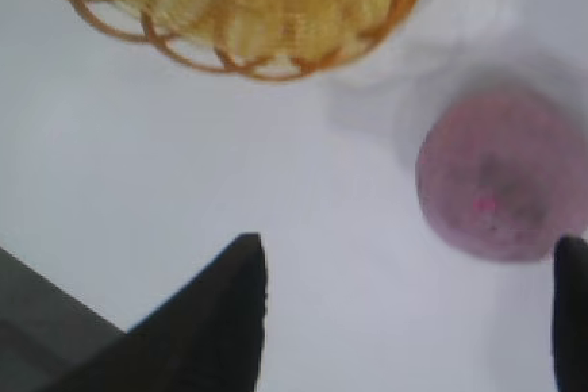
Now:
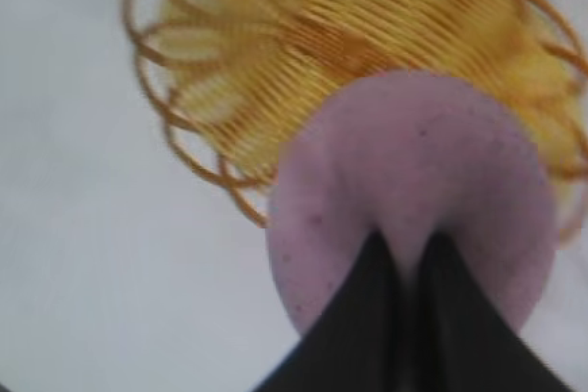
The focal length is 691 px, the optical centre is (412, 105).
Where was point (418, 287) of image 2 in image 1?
on the gripper
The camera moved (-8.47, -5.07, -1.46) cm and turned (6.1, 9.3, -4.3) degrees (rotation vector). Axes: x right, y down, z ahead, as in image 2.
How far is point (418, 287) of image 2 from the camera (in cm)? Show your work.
In image 1: it moves with the camera, so can't triangulate
Depth ≈ 10.1 cm
